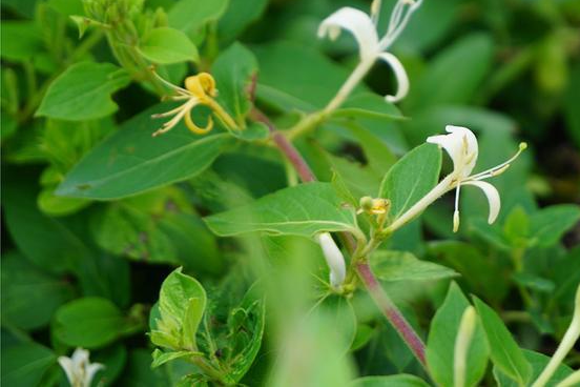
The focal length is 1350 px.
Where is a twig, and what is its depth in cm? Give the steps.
Location: (347, 239)
Endpoints: (250, 85), (425, 367)
Size in pixels = √((425 - 250)² + (367 - 85)²) = 332 px
Physical size ≈ 7.8 cm
Depth = focal length · physical size / size in pixels = 1350 · 7.8 / 332 = 31.7 cm
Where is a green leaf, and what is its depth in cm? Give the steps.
Location: (142, 160)
Endpoints: (58, 187), (228, 135)
Size in pixels = √((228 - 58)² + (187 - 135)²) = 178 px
Physical size ≈ 4.6 cm
Depth = focal length · physical size / size in pixels = 1350 · 4.6 / 178 = 34.9 cm
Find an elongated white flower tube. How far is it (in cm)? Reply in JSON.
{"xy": [373, 38], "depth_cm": 36.7}
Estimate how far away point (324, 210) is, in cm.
31.5
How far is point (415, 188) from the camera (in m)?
0.319
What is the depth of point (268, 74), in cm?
40.7
